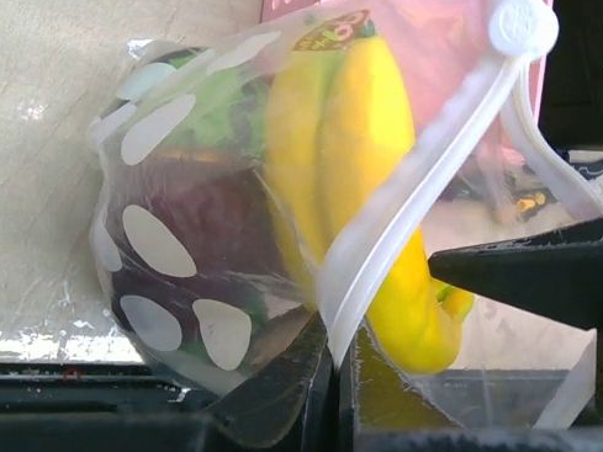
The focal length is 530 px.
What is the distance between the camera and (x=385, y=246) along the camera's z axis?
0.123m

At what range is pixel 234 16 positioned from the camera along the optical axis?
1.122ft

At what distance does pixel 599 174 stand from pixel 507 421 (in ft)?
1.017

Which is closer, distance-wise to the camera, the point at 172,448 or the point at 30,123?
the point at 172,448

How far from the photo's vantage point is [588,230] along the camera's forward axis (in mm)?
173

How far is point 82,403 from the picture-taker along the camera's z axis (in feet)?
1.026

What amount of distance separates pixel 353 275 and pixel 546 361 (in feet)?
1.835

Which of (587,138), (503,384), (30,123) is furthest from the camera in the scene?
(503,384)

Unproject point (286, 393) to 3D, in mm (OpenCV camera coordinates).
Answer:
(-2, 27, 85)

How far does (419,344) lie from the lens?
0.653 ft

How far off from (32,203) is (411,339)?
0.694 feet

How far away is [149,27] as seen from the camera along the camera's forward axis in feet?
1.036

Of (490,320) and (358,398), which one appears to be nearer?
(358,398)

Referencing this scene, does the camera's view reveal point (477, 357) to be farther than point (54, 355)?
Yes

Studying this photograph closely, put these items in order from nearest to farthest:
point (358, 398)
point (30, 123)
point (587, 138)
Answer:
point (358, 398)
point (30, 123)
point (587, 138)

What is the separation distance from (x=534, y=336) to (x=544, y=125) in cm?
23.4

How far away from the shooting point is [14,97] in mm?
285

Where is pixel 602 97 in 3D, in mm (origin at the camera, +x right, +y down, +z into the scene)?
(263, -113, 435)

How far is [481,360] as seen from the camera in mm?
518

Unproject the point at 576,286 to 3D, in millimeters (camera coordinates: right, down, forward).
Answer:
(101, 22, 185)

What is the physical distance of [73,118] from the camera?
0.984 ft

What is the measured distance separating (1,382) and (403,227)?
25.8 cm
